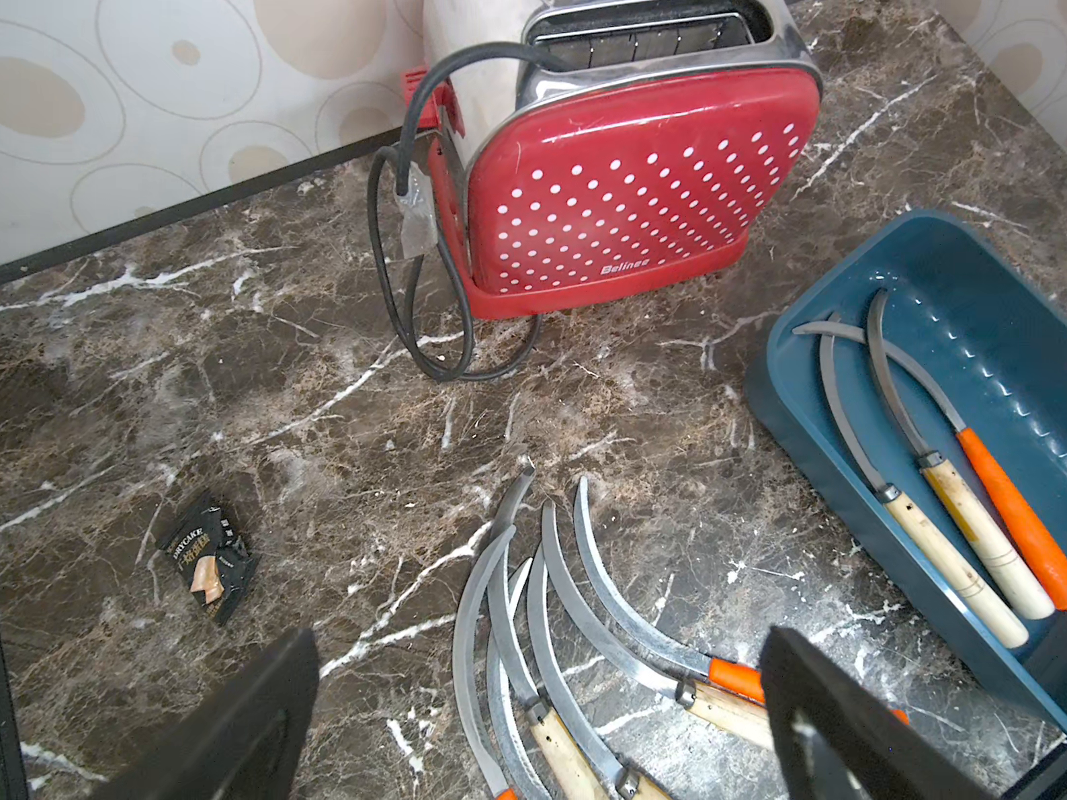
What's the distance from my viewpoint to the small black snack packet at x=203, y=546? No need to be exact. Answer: 33 centimeters
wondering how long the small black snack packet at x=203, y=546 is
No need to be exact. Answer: 7 centimeters
